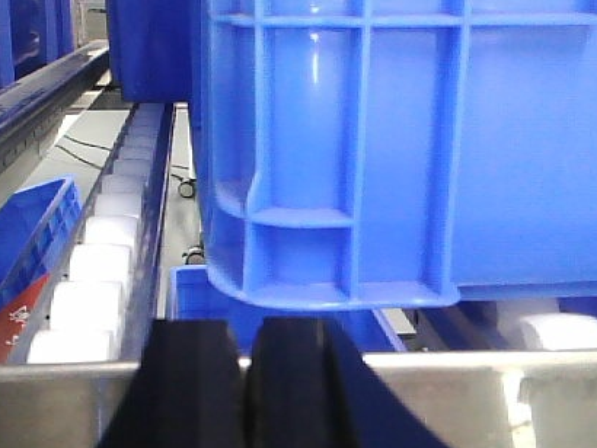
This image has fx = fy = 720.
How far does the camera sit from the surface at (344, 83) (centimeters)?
Maybe 21cm.
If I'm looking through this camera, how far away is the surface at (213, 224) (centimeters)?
24cm from the camera.
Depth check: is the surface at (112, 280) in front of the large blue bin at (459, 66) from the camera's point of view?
No
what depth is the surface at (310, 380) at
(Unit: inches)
Somewhere near 4in.
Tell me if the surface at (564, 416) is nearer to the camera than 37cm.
Yes
